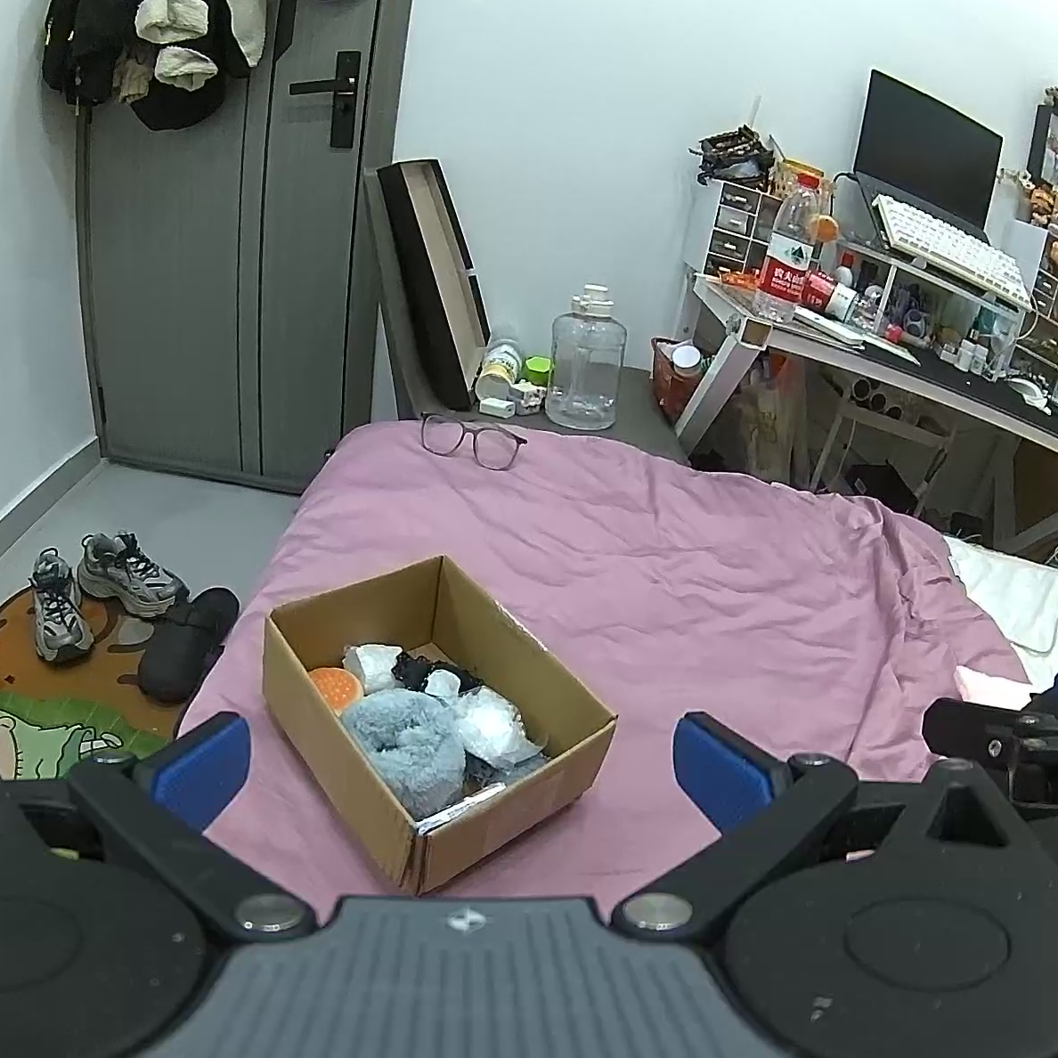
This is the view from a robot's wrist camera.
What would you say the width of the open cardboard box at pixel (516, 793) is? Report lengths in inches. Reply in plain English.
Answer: The true width of the open cardboard box at pixel (516, 793) is 7.1 in.
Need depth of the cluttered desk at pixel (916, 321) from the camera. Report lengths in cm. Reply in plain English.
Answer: In this image, the depth of the cluttered desk at pixel (916, 321) is roughly 102.0 cm.
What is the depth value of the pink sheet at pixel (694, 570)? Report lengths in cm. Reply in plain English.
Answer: The camera sees the pink sheet at pixel (694, 570) at a depth of 70.0 cm.
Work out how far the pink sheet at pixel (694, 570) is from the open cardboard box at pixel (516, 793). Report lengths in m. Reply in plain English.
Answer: The direct distance between the pink sheet at pixel (694, 570) and the open cardboard box at pixel (516, 793) works out to 0.421 m.
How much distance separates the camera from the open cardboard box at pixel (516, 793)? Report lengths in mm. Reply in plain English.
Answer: The camera is separated from the open cardboard box at pixel (516, 793) by 365 mm.
